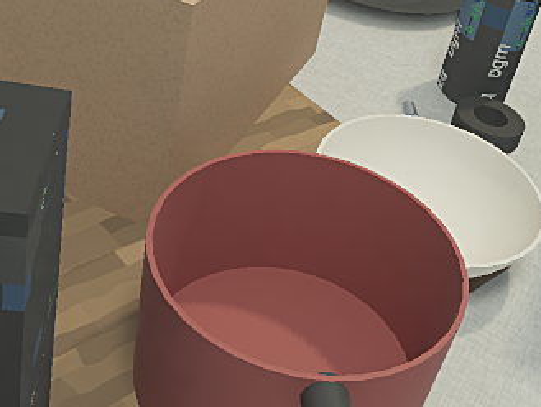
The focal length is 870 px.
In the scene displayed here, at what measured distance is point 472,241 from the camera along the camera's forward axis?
0.632m

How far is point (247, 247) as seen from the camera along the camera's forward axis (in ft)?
1.845

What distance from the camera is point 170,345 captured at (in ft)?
1.400

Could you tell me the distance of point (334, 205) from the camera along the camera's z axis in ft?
1.778

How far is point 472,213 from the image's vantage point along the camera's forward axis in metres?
0.652

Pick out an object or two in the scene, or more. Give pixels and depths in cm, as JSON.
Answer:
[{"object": "pot", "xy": [300, 305], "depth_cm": 55.5}]

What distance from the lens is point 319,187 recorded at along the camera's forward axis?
1.760 feet

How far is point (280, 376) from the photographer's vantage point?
39.5 centimetres

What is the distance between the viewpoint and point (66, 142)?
36.2 cm
